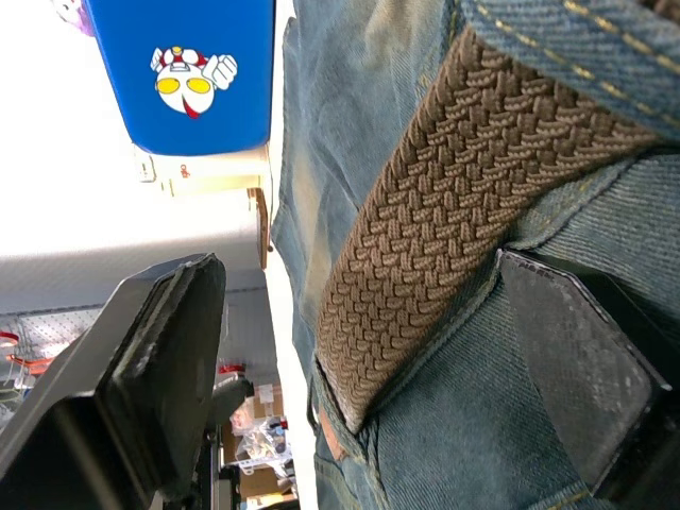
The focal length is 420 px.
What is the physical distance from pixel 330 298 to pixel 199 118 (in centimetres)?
47.0

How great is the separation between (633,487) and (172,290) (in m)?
0.078

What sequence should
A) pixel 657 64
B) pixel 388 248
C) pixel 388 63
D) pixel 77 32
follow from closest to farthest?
pixel 657 64 → pixel 388 248 → pixel 388 63 → pixel 77 32

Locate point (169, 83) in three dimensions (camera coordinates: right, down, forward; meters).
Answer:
(-0.194, -0.193, 0.475)

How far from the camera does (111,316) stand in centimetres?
6.5

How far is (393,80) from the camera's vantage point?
0.148 m

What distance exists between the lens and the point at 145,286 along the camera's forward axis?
0.238 ft

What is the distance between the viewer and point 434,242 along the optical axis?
10.4 centimetres

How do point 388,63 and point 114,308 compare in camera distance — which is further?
point 388,63

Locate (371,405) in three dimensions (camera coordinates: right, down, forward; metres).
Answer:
(0.012, 0.057, 0.154)

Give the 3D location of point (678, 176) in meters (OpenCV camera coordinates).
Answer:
(0.053, -0.012, 0.064)

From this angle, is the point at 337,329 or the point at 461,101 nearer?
the point at 461,101

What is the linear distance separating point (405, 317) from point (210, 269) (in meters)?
0.057

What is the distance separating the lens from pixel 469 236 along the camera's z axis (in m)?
0.099

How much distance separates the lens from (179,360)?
67 millimetres

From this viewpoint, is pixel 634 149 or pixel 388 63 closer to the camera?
pixel 634 149

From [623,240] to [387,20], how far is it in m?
0.103

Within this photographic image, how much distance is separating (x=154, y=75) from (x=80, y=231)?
0.523 meters

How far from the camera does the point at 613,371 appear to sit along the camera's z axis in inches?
2.38

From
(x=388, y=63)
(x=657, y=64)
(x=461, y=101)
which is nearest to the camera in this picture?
(x=657, y=64)

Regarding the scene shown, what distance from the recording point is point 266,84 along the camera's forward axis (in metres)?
0.509

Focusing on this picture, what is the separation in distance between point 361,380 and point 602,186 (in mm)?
94

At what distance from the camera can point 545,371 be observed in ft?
0.265
